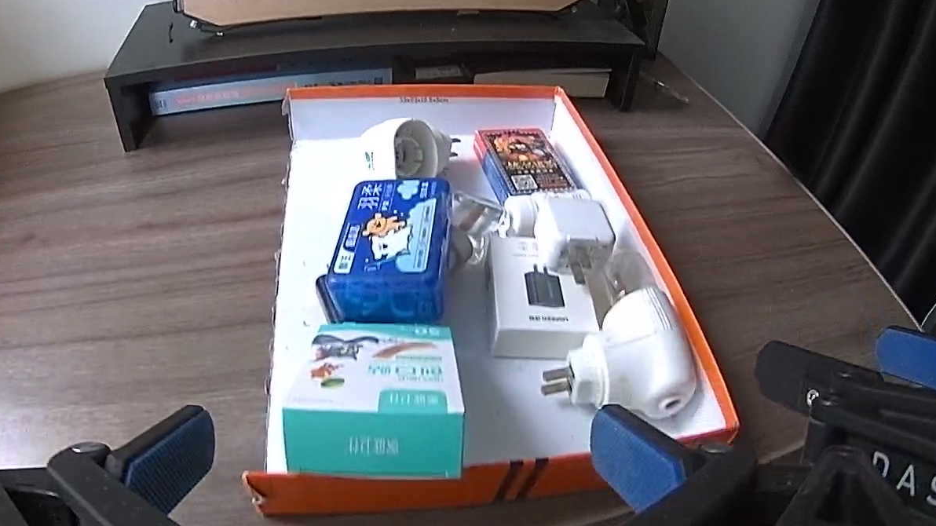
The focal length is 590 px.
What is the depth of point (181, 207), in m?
0.420
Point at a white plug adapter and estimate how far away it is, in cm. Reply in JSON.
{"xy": [640, 366], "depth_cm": 26.9}
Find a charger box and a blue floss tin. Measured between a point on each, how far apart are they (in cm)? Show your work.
Charger box: pixel (539, 309), depth ≈ 31.7 cm
Blue floss tin: pixel (387, 270), depth ≈ 29.2 cm
Offset in the image plane ≈ 8.6 cm
Depth offset = 31.7 − 29.2 = 2.5 cm
Total distance = √(offset in the image plane² + depth offset²) = √(8.6² + 2.5²) = 9.0 cm
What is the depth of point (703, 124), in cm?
54.2
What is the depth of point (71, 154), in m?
0.476
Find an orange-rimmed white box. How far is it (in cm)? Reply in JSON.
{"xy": [517, 465], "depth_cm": 23.3}
